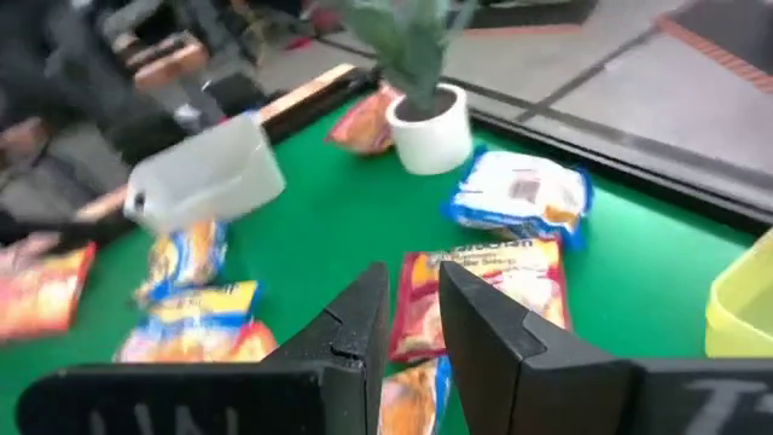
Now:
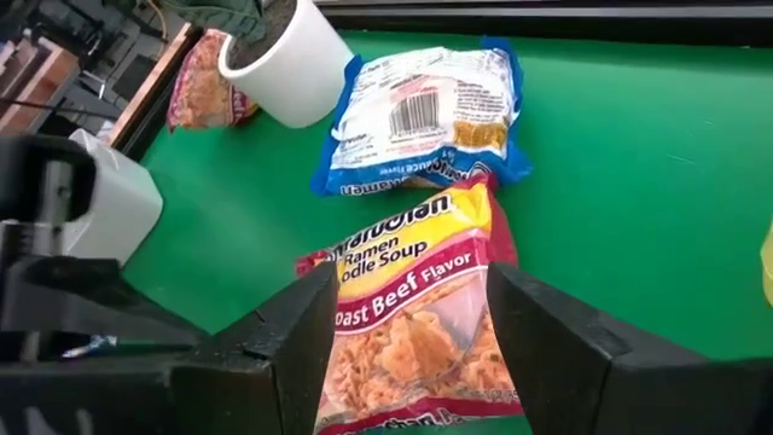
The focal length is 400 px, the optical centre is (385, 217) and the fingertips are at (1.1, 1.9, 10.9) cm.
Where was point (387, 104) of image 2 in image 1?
[507, 178]
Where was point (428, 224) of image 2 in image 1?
[518, 251]
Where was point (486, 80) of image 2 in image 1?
[571, 188]
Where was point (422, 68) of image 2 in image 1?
[533, 167]
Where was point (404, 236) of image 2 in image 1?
[500, 253]
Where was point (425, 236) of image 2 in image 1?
[516, 256]
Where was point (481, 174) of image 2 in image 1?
[554, 238]
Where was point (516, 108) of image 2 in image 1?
[585, 210]
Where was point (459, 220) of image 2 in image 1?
[539, 254]
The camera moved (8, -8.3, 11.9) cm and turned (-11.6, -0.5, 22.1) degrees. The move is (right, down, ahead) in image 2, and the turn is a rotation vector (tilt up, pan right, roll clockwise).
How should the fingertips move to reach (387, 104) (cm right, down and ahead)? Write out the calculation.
In image 1: (507, 178)
Lens distortion: small
With the camera's turn undone = (507, 178) rotated by (11.6, 0.5, -22.1) degrees = (476, 48)
Parallax in x = 476 - 387 = 89 px
Pixels from centre = 476 - 385 = 91 px
Depth = (focal length * move right - pixels from centre * move ahead) / parallax = (400 * 8 - 91 * 11.9) / 89 = (3200 - 1082.9) / 89 = 2117.1 / 89 = 23.8 cm
Right of the camera = (x - centre x) * depth / focal length = (387 - 385) * 23.8 / 400 = 0.1 cm
Down from the camera = (y - centre y) * depth / focal length = (104 - 217) * 23.8 / 400 = -6.7 cm
From the fingertips = (right, down, depth) - fingertips = (0.1, -6.7, 23.8) - (1.1, 1.9, 10.9) = (-1.0, -8.6, 12.9) cm
Would the fingertips close on that exact spot? no
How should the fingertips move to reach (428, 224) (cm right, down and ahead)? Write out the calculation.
In image 1: (518, 251)
Lens distortion: small
With the camera's turn undone = (518, 251) rotated by (11.6, 0.5, -22.1) degrees = (511, 117)
Parallax in y = 117 - 224 = -107 px
Pixels from centre = 117 - 217 = -100 px
Depth = (focal length * move down - pixels from centre * move ahead) / parallax = (400 * (-8.3) - (-100) * 11.9) / (-107) = (-3320 - (-1190)) / (-107) = -2130 / (-107) = 19.9 cm
Right of the camera = (x - centre x) * depth / focal length = (428 - 385) * 19.9 / 400 = 2.1 cm
Down from the camera = (y - centre y) * depth / focal length = (224 - 217) * 19.9 / 400 = 0.3 cm
From the fingertips = (right, down, depth) - fingertips = (2.1, 0.3, 19.9) - (1.1, 1.9, 10.9) = (1.0, -1.6, 9.0) cm
Would the fingertips close on that exact spot? no
